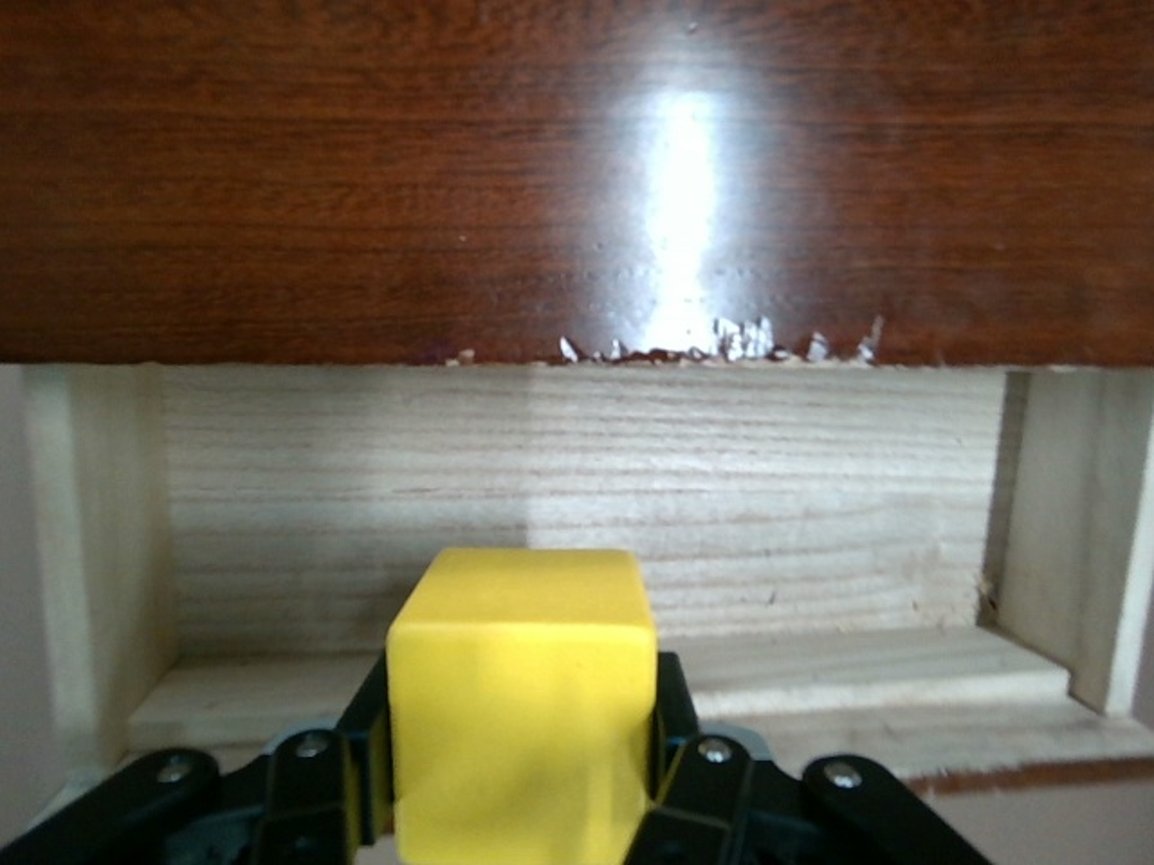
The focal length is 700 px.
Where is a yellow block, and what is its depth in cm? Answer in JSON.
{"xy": [523, 649], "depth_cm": 12.6}
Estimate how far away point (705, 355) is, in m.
0.150
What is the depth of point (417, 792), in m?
0.128
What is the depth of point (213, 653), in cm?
22.5
